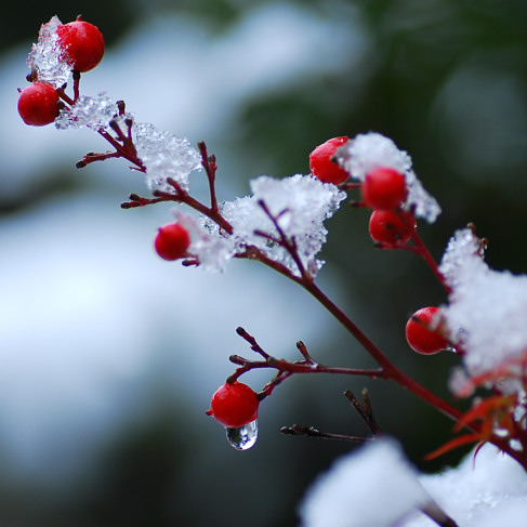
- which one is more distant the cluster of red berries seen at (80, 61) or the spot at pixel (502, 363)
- The cluster of red berries seen at (80, 61).
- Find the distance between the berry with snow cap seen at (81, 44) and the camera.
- 16.1 centimeters.
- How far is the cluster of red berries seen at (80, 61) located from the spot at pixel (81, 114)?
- 1.1 centimeters.
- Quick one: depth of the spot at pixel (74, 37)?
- 16.0 centimeters.
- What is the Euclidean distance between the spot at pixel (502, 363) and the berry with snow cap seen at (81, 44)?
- 8.3 centimeters.
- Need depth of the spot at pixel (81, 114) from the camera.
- 15.6 centimeters.
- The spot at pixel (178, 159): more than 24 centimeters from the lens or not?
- No.
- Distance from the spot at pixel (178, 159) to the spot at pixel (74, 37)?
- 2.6 centimeters.
